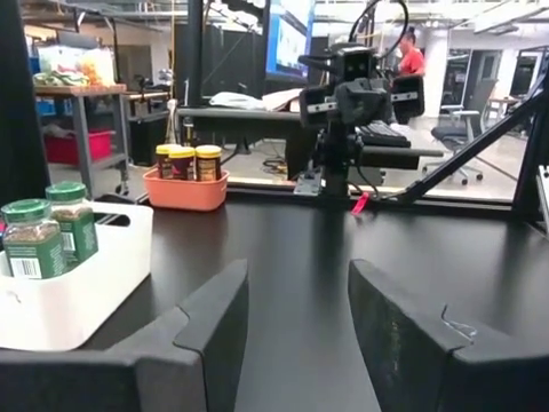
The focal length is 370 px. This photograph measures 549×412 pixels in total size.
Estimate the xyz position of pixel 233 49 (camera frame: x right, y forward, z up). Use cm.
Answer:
(-13.9, 125.5, 52.9)

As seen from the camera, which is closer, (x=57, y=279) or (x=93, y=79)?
(x=57, y=279)

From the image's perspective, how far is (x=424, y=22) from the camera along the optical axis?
381.2 centimetres

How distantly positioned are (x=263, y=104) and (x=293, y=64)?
0.222 m

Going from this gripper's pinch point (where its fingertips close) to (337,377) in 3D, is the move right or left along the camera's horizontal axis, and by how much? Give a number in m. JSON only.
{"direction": "right", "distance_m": 0.047}

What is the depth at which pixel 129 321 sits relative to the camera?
0.382 m

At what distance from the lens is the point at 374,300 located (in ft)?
0.280

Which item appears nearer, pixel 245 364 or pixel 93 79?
pixel 245 364

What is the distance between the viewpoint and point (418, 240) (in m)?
0.599

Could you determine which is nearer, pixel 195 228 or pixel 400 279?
pixel 400 279

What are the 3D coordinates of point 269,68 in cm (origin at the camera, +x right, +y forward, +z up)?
(-1.6, 110.0, 40.8)

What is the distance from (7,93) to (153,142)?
1.482 meters

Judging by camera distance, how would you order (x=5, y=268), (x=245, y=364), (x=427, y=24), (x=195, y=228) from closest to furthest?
(x=245, y=364)
(x=5, y=268)
(x=195, y=228)
(x=427, y=24)

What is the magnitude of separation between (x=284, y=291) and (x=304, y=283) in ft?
0.108

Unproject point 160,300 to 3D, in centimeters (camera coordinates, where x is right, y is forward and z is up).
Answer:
(-13.1, 42.1, -10.8)

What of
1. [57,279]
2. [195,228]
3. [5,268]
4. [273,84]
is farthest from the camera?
[273,84]

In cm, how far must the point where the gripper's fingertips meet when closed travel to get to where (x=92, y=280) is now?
29.8

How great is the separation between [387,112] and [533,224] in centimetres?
38.3

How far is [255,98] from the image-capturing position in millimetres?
1223

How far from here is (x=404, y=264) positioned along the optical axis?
0.521 metres

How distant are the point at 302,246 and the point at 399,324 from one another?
49.7 centimetres

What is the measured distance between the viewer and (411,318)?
0.069 m

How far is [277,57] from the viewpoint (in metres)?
1.138

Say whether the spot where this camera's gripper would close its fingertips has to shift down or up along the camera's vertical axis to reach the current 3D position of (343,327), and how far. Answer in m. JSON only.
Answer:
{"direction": "down", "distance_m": 0.106}

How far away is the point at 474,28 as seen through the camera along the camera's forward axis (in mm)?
3777

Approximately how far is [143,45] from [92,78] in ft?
8.082

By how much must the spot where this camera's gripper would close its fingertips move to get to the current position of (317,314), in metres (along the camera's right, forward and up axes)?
(0.039, 0.296, -0.098)
